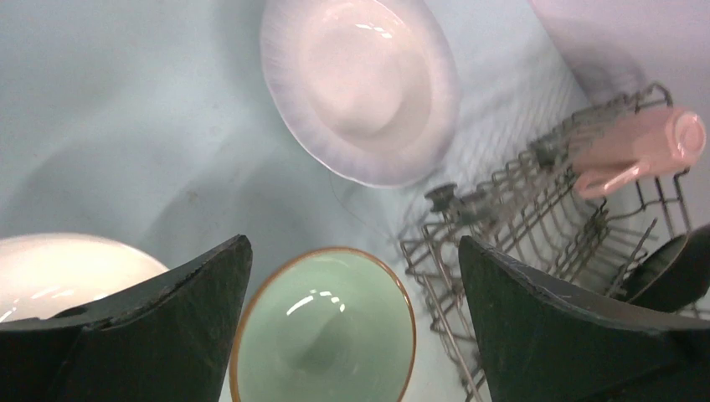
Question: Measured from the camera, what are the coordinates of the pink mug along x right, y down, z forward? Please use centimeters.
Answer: (31.1, -6.1, 37.7)

